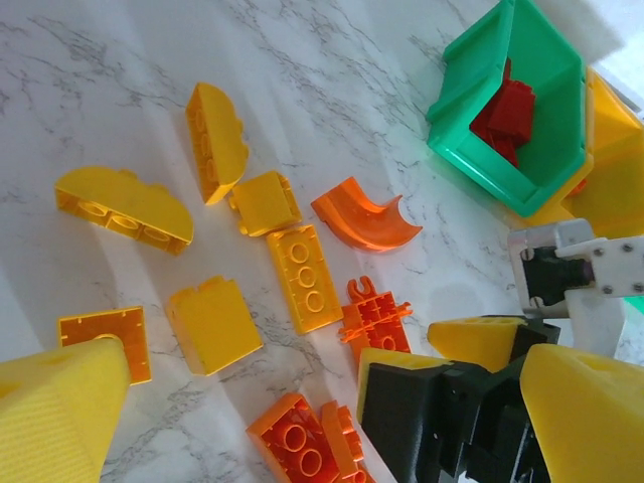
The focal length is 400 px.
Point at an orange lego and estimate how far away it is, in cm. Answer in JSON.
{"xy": [369, 226], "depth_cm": 28.3}
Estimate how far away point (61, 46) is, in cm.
21.9
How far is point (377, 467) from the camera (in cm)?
25.1
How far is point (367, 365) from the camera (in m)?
0.198
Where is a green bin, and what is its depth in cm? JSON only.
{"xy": [544, 47], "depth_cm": 39.1}
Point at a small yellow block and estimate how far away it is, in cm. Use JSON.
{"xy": [211, 321], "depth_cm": 19.2}
